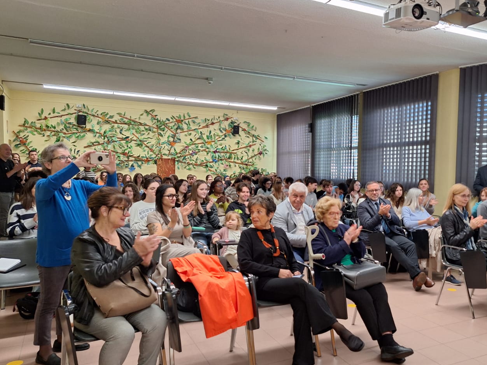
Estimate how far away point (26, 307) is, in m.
3.873
